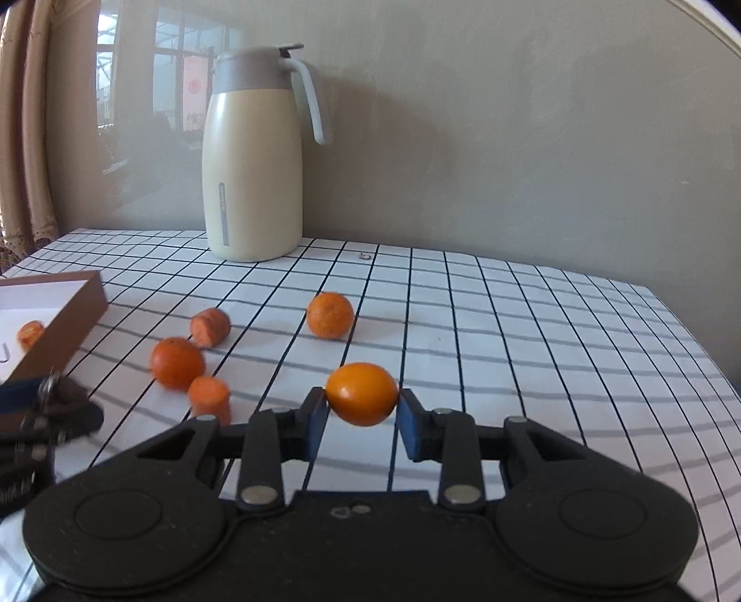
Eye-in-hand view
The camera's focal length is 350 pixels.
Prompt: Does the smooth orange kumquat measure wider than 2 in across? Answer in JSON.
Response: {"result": false}

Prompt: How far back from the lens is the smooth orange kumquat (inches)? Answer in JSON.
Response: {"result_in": 5.3}

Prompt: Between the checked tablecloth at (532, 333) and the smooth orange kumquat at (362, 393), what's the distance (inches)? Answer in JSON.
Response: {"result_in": 10.1}

